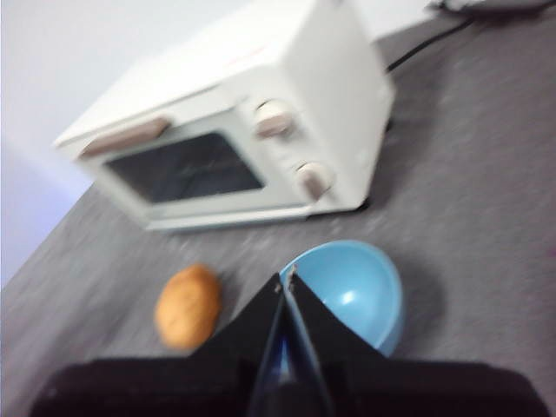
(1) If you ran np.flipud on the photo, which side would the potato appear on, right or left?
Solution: left
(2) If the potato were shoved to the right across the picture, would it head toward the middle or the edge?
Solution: the middle
